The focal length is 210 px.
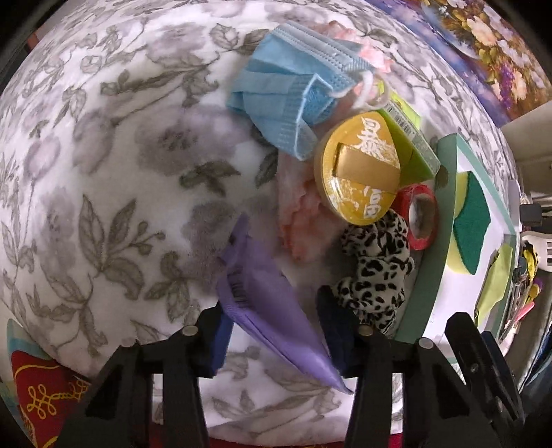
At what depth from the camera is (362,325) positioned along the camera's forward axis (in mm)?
79

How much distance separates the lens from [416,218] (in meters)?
0.16

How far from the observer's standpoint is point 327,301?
0.329 feet

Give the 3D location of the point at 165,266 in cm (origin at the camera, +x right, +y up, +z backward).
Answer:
(-6.7, -1.8, -11.6)

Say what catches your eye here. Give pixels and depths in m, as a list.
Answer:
- purple packet (273,310): 0.085 m
- leopard scrunchie (373,272): 0.105 m

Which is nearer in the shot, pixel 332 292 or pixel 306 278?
pixel 332 292

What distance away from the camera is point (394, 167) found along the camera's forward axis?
0.09 meters

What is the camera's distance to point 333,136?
0.07 metres

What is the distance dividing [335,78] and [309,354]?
0.12 meters

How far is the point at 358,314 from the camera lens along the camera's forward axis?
10.7 centimetres

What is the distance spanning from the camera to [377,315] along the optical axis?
10.7 cm

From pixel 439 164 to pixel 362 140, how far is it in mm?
85

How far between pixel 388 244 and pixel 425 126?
0.569 feet

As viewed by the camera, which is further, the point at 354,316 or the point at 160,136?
the point at 160,136

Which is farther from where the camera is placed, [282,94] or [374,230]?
[374,230]

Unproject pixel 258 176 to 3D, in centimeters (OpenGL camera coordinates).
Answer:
(-1.0, 3.8, -12.8)

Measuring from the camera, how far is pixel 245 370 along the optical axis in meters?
0.12

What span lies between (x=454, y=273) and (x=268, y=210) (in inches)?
8.41
